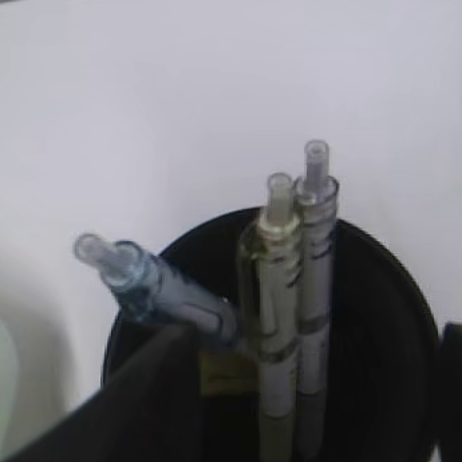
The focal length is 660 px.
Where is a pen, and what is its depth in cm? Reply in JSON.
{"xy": [150, 291], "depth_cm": 14.1}
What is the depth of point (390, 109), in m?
0.28
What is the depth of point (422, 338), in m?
0.17
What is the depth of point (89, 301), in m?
0.25
